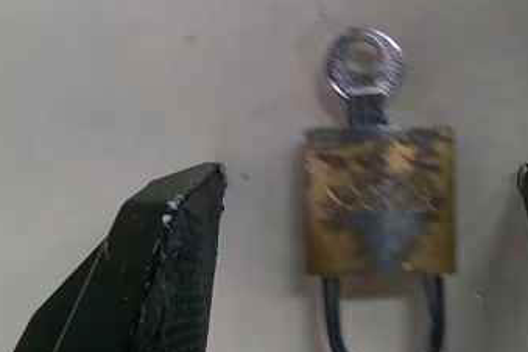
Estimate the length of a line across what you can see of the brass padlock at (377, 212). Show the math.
Real span ≈ 2.4 cm
Edge pixels: (304, 212), (455, 212)
Apparent span = 455 - 304 = 151 px
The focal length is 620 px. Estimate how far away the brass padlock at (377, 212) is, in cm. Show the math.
Distance from the camera = focal length × real span / apparent span = 620 × 2.4 / 151 = 9.9 cm
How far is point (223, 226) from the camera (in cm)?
10.4
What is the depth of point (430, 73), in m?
0.103
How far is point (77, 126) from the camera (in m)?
0.107
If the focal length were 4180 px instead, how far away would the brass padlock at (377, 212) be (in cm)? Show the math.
Distance from the camera = focal length × real span / apparent span = 4180 × 2.4 / 151 = 66.4 cm
